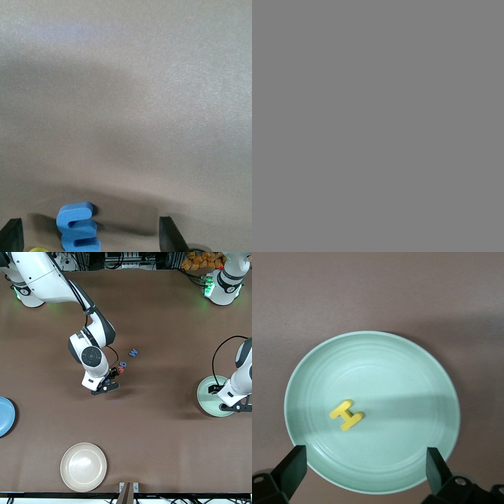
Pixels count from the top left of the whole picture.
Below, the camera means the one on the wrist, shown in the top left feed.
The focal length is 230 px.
[request] Estimate the distance from the fingertips to the chunky blue letter at pixel column 77, row 230.
[reply] 0.7 inches
